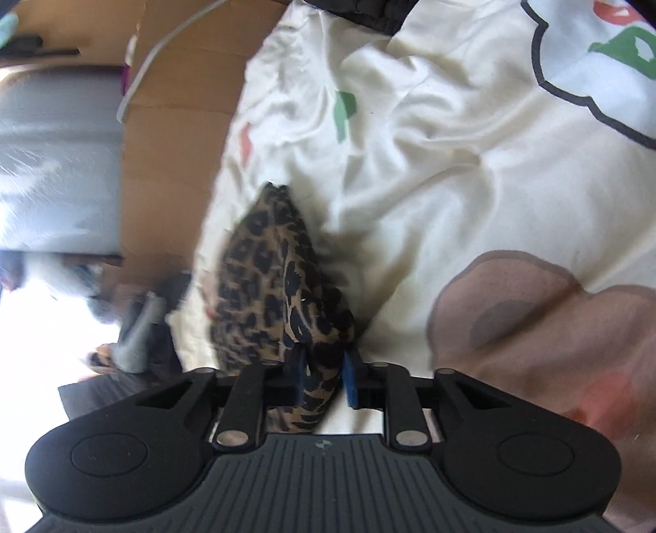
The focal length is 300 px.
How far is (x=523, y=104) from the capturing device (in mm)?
93

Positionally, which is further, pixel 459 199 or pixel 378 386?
pixel 459 199

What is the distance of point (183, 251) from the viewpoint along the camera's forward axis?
0.835 metres

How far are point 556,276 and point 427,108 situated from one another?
9.9 cm

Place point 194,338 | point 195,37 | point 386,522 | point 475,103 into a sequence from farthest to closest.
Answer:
point 194,338 > point 195,37 > point 475,103 > point 386,522

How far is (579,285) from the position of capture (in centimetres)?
8.1

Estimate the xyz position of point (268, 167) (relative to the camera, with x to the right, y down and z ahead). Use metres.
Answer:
(-0.061, -0.122, 0.315)

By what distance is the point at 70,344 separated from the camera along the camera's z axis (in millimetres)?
809

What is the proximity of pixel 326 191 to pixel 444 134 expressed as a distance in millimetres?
114

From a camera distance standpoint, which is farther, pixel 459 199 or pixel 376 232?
pixel 376 232

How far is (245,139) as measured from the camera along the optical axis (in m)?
0.394

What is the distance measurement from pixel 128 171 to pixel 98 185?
13.4 cm

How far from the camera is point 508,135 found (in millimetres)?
105

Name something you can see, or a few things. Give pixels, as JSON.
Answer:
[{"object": "garment", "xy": [262, 279]}]

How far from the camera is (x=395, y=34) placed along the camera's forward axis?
15.6 centimetres

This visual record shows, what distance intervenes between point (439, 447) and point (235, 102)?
56.6 centimetres

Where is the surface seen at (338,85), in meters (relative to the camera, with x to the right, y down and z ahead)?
(0.009, -0.125, 0.170)

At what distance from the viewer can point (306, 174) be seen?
0.253 meters
